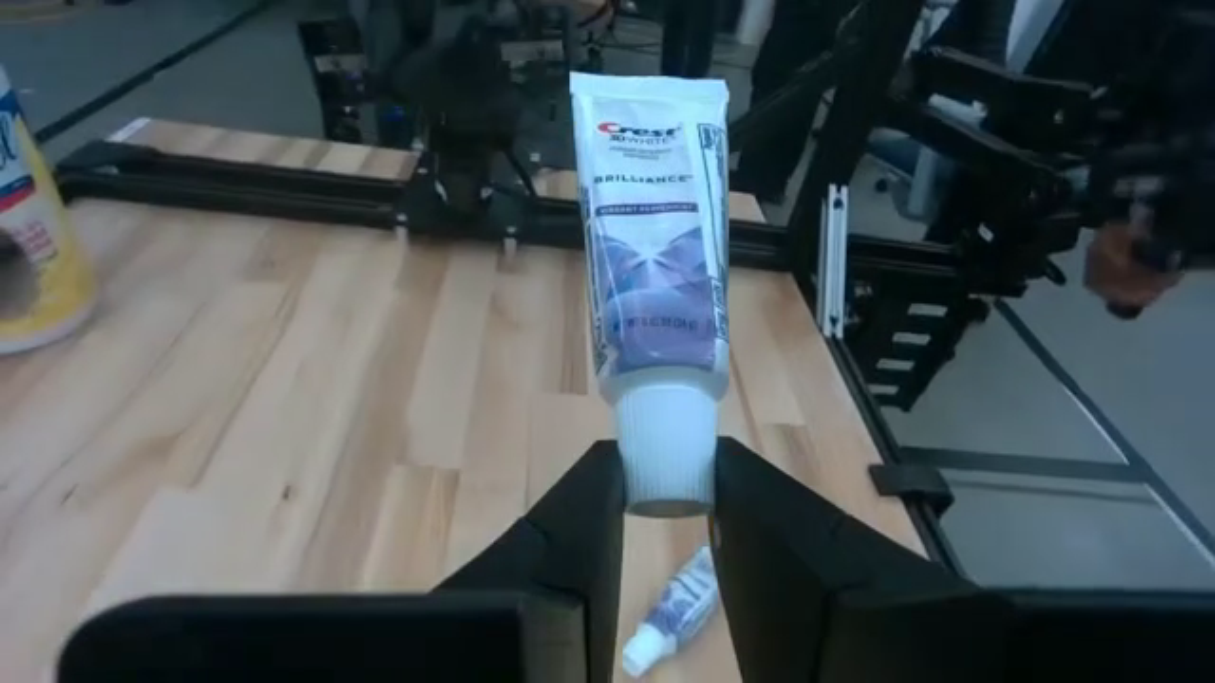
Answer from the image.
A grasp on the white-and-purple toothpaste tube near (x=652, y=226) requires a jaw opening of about 2.5 cm.
